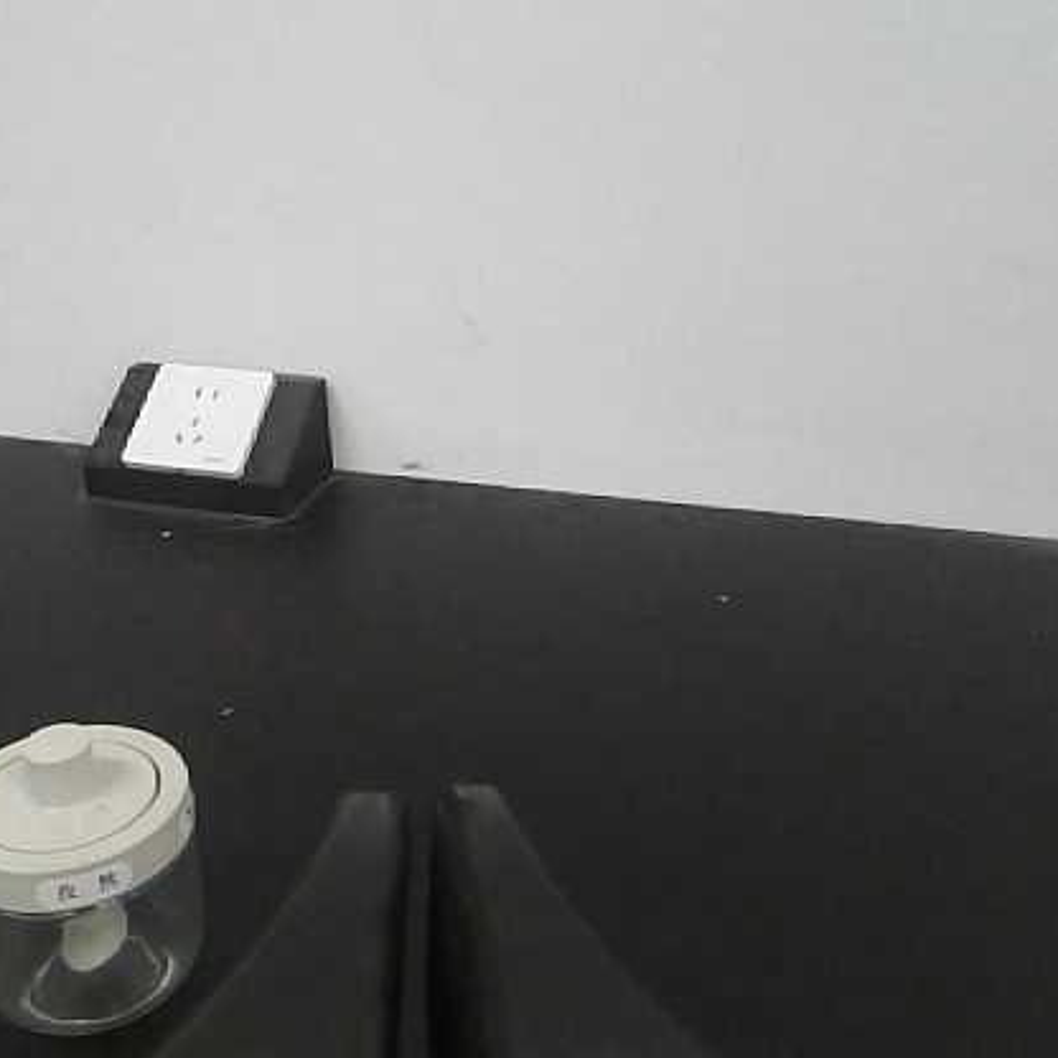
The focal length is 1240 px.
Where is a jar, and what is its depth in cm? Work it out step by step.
Pixel: (69, 832)
Opposite edges: (59, 725), (86, 1034)
Size in the image = √((86 - 59)² + (1034 - 725)²) = 310 px
Real size ≈ 10.7 cm
Depth = focal length · real size / size in the image = 1240 · 10.7 / 310 = 42.8 cm
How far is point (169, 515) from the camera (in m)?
0.819
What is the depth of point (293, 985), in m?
0.084
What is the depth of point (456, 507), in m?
0.822
